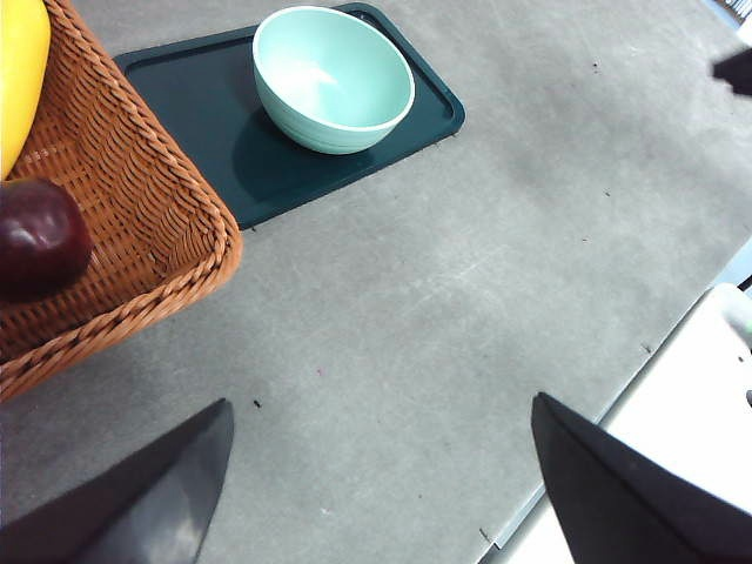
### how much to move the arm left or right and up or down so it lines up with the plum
left 16.4 cm and up 0.2 cm

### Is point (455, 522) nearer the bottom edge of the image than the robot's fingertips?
yes

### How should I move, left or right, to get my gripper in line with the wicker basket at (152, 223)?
left

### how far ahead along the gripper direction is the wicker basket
20.9 cm

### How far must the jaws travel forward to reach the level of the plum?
13.9 cm

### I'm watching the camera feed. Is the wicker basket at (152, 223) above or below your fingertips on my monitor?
above

